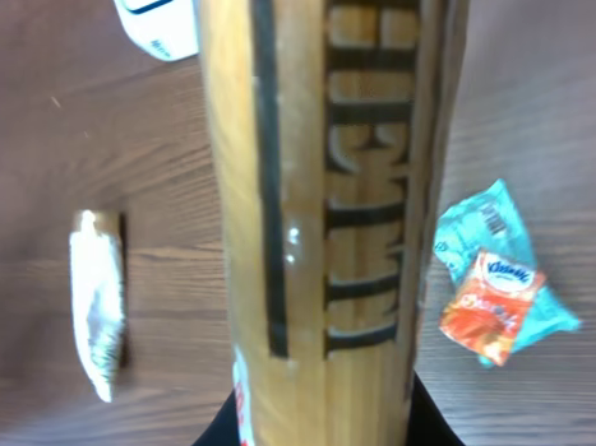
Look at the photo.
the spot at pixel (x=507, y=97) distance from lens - 33.5 centimeters
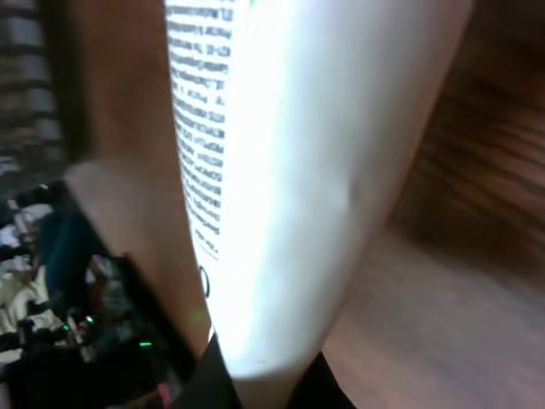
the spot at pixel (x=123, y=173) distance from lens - 39.2 centimeters
